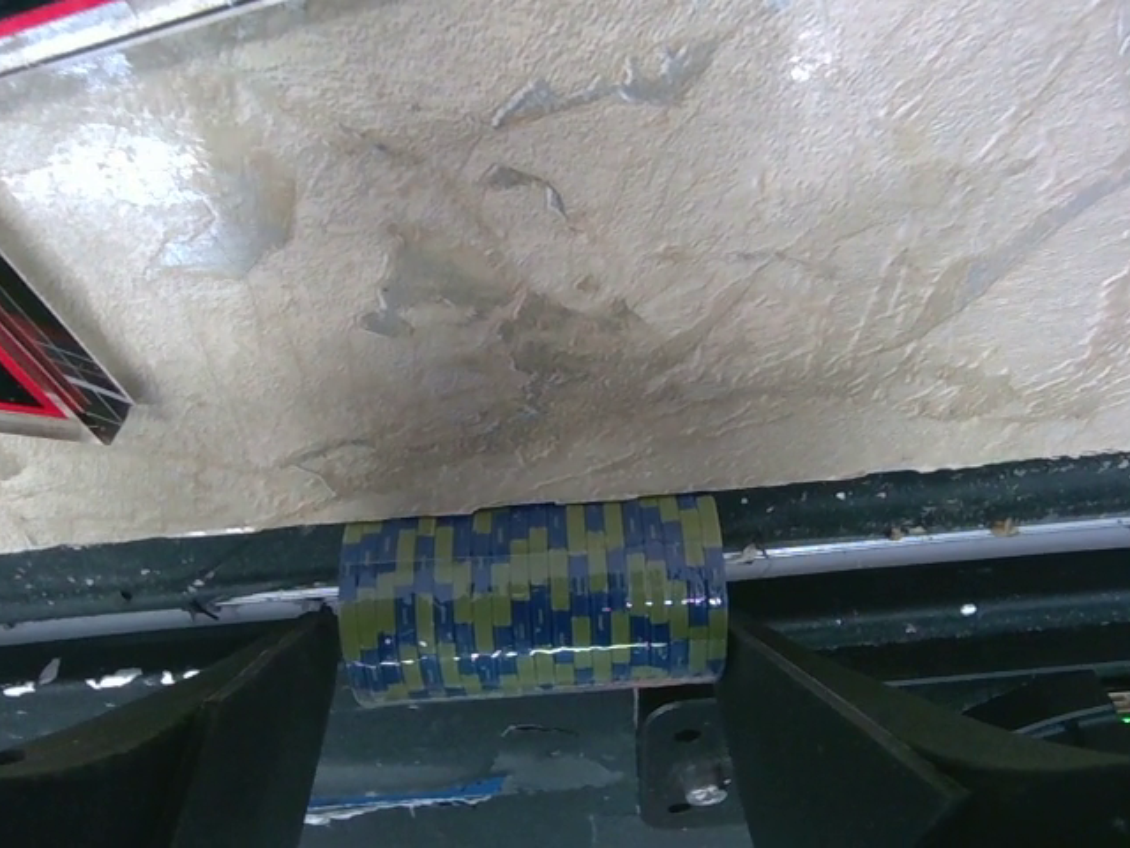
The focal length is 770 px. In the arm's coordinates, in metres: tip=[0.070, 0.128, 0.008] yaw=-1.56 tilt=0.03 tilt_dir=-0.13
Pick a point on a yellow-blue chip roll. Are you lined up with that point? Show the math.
Yellow-blue chip roll: at (518, 599)
Spot straight below the gripper: (522, 622)
Gap right in the picture ≈ -0.001 m
Gap up in the picture ≈ 0.017 m
Picture right, in the arm's axes = (cos(yaw), sin(yaw)) = (cos(-1.56), sin(-1.56)) = (0.011, -1.000)
Picture up, in the arm's axes = (-sin(yaw), cos(yaw)) = (1.000, 0.011)
Move = gap right * picture right + gap up * picture up = -0.001 * (0.011, -1.000) + 0.017 * (1.000, 0.011) = (0.017, 0.001) m
Goal = tip + move = (0.070, 0.128) + (0.017, 0.001) = (0.087, 0.129) m
Length of the move = sqrt(0.017^2 + 0.001^2) = 0.017 m
Lined up (within 0.02 m)? 0.017 < 0.02, so yes
